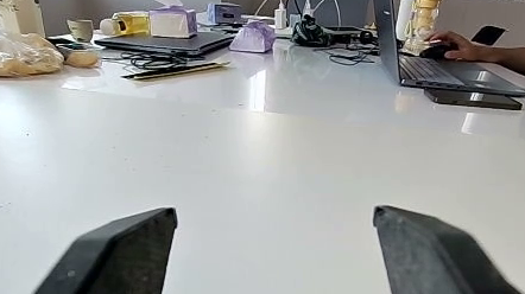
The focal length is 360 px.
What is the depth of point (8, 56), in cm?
53.0
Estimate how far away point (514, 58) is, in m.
0.914
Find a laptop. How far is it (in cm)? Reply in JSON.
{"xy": [204, 43], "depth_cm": 81.0}
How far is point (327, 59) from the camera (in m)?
0.856
